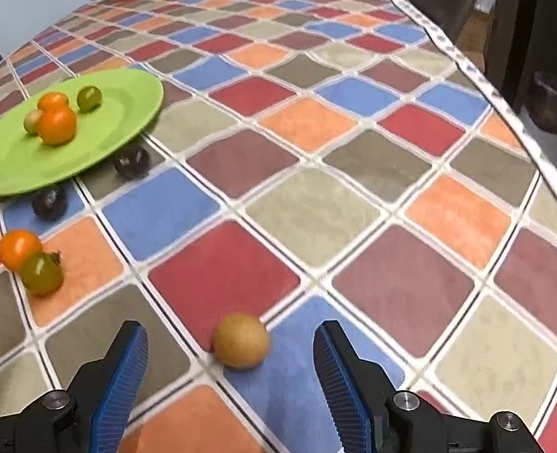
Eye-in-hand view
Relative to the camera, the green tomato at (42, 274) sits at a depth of 18.3 cm.
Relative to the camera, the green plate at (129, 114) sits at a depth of 31.7 cm.
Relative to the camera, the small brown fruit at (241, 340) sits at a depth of 15.8 cm.
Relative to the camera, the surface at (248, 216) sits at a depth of 23.6 cm.
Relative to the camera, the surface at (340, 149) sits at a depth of 28.3 cm.
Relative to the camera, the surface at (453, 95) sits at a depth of 34.9 cm.
